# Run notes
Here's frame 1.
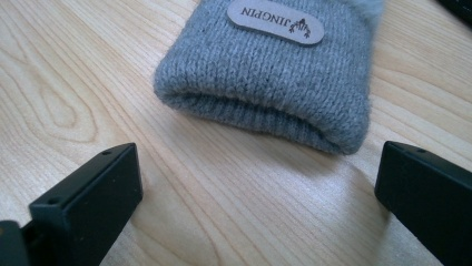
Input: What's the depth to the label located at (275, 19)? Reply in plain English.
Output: Looking through the camera, the label located at (275, 19) is about 8.9 centimeters away.
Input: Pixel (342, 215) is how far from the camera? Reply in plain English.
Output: The photo places pixel (342, 215) at a depth of 9.3 centimeters.
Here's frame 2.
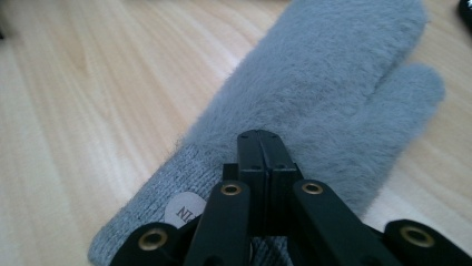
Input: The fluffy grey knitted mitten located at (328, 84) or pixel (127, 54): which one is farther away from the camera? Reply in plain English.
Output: Of the fluffy grey knitted mitten located at (328, 84) and pixel (127, 54), the one sitting further away is pixel (127, 54).
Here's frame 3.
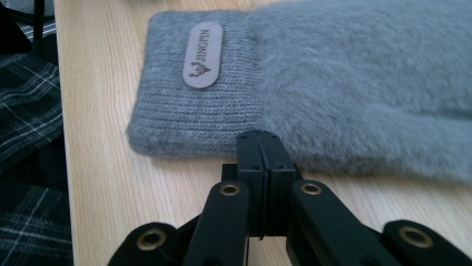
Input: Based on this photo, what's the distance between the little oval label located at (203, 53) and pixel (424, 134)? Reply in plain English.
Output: Measured in 3D, the distance from the little oval label located at (203, 53) to pixel (424, 134) is 10.9 centimeters.
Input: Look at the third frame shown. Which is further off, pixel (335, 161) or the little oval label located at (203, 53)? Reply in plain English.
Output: Given pixel (335, 161) and the little oval label located at (203, 53), the farther one from the lens is the little oval label located at (203, 53).
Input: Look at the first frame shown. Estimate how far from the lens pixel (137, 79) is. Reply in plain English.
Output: Relative to the camera, pixel (137, 79) sits at a depth of 12.2 centimeters.
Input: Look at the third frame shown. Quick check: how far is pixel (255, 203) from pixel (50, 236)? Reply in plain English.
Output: Taking depth into account, pixel (255, 203) and pixel (50, 236) are 19.0 centimeters apart.
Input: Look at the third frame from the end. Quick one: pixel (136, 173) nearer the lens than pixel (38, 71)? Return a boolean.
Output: true
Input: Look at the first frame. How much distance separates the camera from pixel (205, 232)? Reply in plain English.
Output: The distance from the camera to pixel (205, 232) comes out to 9.0 centimeters.
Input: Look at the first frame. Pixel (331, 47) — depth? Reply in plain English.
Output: Pixel (331, 47) sits 9.0 centimeters from the camera.
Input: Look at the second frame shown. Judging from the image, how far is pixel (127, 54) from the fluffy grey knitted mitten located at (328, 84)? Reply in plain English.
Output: The distance from pixel (127, 54) to the fluffy grey knitted mitten located at (328, 84) is 13.8 centimeters.
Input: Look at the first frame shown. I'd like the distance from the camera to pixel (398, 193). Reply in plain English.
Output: From the look of it, pixel (398, 193) is 7.5 centimeters from the camera.
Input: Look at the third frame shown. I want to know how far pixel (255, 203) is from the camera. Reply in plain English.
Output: Pixel (255, 203) is at a depth of 7.6 centimeters.
